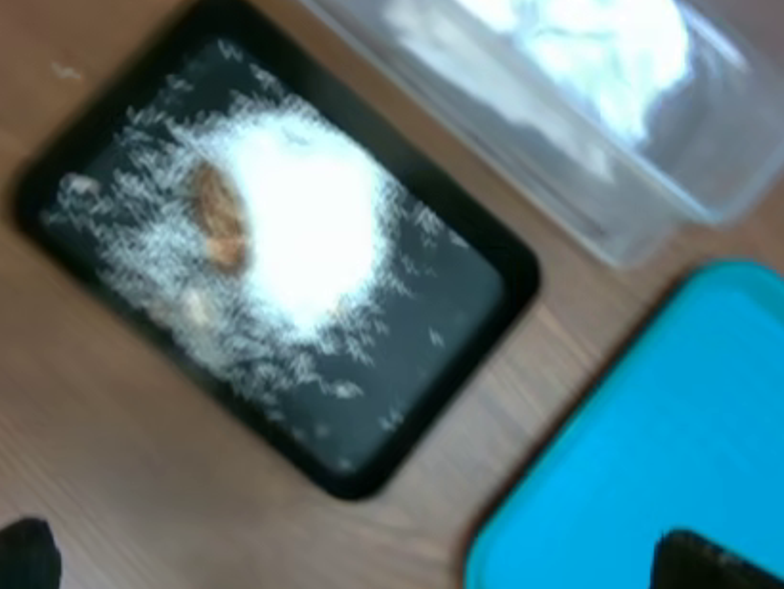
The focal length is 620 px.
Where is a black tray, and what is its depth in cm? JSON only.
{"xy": [352, 400], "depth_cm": 38.3}
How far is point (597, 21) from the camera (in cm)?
36.8
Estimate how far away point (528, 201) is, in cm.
40.7
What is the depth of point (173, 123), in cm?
38.2
